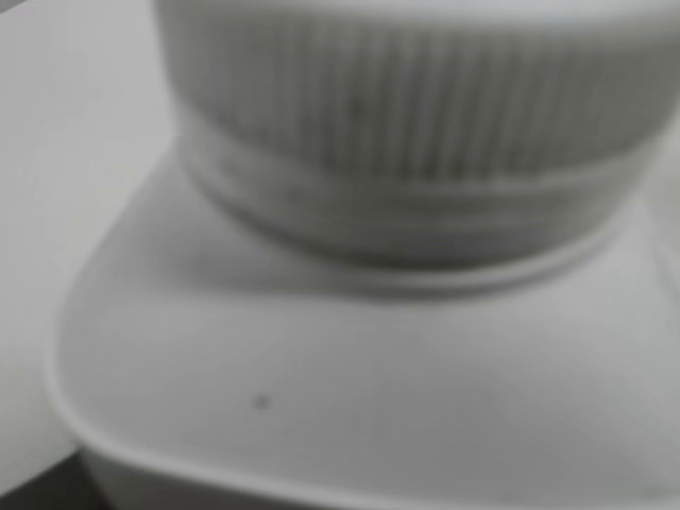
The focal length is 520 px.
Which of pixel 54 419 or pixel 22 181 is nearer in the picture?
pixel 54 419

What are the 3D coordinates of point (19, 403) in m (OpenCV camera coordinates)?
(-0.075, 0.039, 0.123)

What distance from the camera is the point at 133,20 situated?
0.885 ft

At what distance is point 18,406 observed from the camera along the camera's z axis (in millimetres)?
123

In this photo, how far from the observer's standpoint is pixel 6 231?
0.161 m

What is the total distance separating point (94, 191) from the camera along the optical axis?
176 millimetres

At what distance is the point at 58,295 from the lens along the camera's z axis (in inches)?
5.73

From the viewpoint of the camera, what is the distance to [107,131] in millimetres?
201

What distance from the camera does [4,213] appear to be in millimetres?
167

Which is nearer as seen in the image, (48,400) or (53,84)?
(48,400)

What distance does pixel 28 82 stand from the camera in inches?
8.74

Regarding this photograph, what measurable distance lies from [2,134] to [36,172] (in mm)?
30

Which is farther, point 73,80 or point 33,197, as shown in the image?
point 73,80

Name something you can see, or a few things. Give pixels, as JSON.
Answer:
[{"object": "sloped shoulder", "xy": [352, 384]}]

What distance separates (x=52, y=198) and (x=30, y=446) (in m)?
0.086

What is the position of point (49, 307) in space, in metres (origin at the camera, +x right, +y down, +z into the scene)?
(-0.079, 0.019, 0.143)

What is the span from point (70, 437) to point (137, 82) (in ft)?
0.522

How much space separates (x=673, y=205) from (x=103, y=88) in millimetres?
227
